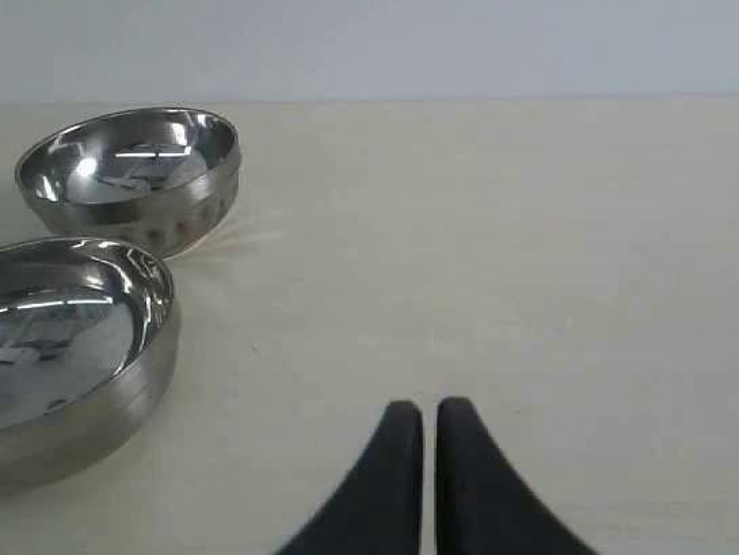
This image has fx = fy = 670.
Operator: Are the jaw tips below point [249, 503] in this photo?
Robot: No.
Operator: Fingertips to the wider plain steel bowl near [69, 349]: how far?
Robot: Around 28.9 centimeters.
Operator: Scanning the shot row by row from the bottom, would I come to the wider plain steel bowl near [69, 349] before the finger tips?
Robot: No.
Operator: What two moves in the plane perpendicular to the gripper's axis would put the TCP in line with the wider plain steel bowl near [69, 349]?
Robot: 18.2 centimeters to the left, then 8.6 centimeters down.
